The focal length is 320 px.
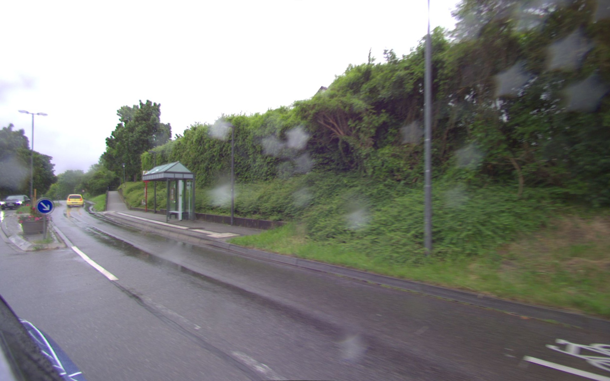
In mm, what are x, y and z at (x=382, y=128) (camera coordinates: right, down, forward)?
(2825, -2029, 10821)

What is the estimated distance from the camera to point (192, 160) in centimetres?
2222

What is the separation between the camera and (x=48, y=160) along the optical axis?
221ft

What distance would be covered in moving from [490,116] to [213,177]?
16290 mm

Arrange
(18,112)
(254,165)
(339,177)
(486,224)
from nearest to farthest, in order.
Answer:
(486,224) < (339,177) < (254,165) < (18,112)

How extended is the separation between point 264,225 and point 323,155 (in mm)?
3666

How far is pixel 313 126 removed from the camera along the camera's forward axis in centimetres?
1333

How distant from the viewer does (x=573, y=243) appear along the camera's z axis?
212 inches

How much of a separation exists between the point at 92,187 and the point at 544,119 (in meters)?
81.8

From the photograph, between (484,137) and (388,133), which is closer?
(484,137)

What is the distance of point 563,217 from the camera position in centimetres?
622

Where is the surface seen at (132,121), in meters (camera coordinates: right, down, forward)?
(-22.02, -8.66, 41.56)

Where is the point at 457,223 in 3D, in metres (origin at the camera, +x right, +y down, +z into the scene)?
(3.17, 0.67, 6.38)

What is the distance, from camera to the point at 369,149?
9.90 m

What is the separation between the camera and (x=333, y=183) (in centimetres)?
1125

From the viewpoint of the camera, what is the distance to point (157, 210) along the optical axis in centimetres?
2425

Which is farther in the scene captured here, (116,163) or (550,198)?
(116,163)

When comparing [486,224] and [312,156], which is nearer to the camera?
[486,224]

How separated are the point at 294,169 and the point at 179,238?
18.5 ft

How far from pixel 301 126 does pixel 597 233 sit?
33.7ft

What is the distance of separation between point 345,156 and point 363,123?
1.62 m

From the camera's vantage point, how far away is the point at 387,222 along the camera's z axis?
771cm

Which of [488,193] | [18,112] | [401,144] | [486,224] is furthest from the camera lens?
[18,112]
